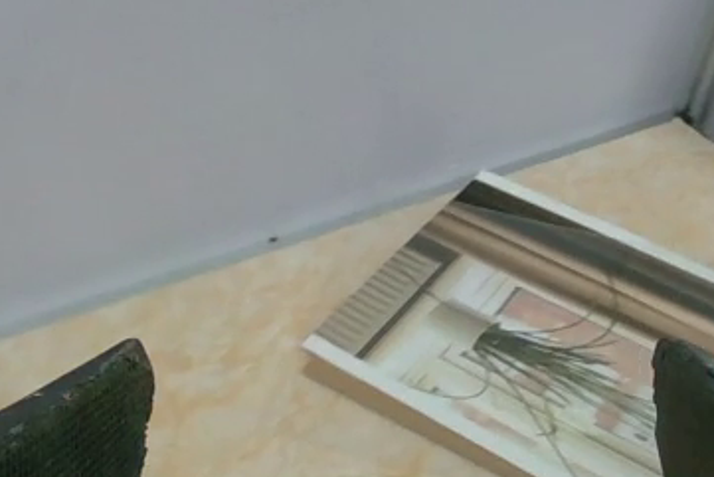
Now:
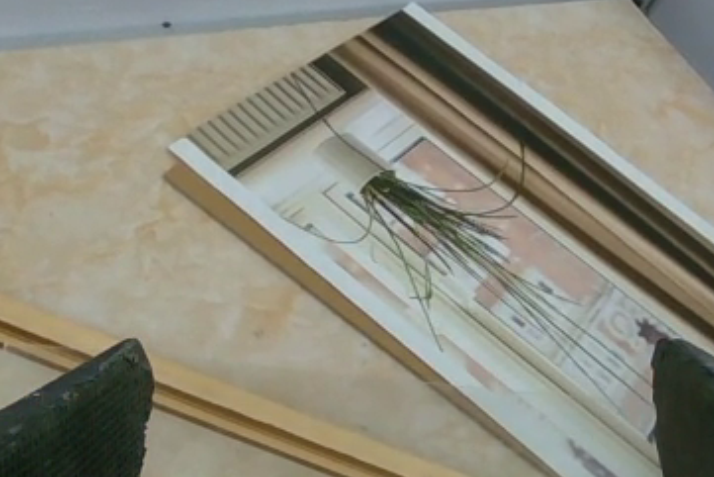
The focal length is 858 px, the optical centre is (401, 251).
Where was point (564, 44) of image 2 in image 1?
[627, 175]
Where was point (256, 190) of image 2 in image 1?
[382, 367]
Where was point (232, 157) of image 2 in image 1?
[356, 342]
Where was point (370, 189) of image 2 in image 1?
[481, 344]
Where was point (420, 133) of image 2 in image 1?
[514, 284]
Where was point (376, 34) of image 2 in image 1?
[457, 205]
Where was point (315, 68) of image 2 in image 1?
[410, 248]
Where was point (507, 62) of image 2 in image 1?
[577, 204]
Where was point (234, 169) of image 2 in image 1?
[360, 352]
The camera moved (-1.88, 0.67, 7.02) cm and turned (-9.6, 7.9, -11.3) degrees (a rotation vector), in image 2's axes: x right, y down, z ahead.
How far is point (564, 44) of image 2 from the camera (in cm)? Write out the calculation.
In image 1: (627, 175)
Lens distortion: small
Without the rotation = (627, 175) rotated by (9.6, -7.9, 11.3) degrees = (533, 66)
Shift in x = 533 - 564 = -31 px
Pixels from centre = 533 - 401 = 132 px
Depth = (focal length * move right - pixels from centre * move ahead) / shift = (858 * (-1.88) - 132 * 7.02) / (-31) = (-1613.04 - 926.64) / (-31) = -2539.68 / (-31) = 81.9 cm
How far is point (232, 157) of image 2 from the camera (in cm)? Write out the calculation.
In image 1: (356, 342)
Lens distortion: small
Without the rotation = (356, 342) rotated by (9.6, -7.9, 11.3) degrees = (233, 176)
Shift in y = 176 - 157 = 19 px
Pixels from centre = 176 - 251 = -75 px
Depth = (focal length * move down - pixels from centre * move ahead) / shift = (858 * 0.67 - (-75) * 7.02) / 19 = (574.86 - (-526.5)) / 19 = 1101.36 / 19 = 58.0 cm
